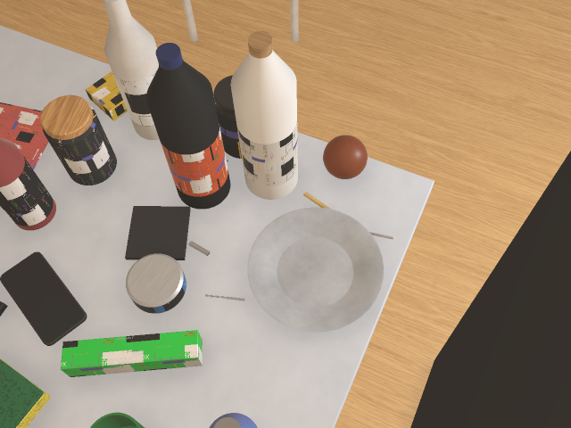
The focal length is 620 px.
Query: how far away is the bottle near <267, 119> from the camera in this shot
Use cm. Round it.
Result: 83 cm
Query: Are the camera and the phone near <43, 299> less than 200 cm apart? (Y/N)
Result: Y
Query: What's the depth of the ball near <345, 157> in this frame? Use cm. Round it.
Result: 97 cm
Query: What is the depth value of pixel <280, 283>? Use cm. Round it.
Result: 94 cm
Query: how far the phone near <43, 299> from the ball near <345, 157>
Use cm. Round it.
Result: 50 cm
Query: Tell me the distance between the camera and pixel <299, 110>. Use cm. Round it.
Result: 218 cm
Query: Guess how far pixel <374, 12> is from the lens. Use cm. Round it.
Result: 239 cm
Query: Find the depth of pixel <150, 302>. Use cm. Round it.
Result: 89 cm
